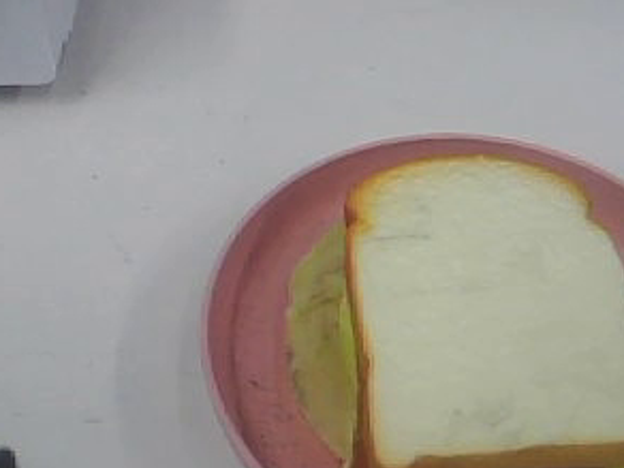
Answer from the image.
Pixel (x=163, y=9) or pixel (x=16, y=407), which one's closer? pixel (x=16, y=407)
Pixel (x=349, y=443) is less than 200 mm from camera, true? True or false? false
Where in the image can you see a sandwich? (x=501, y=332)
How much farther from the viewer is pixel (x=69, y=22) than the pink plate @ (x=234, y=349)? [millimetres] 124
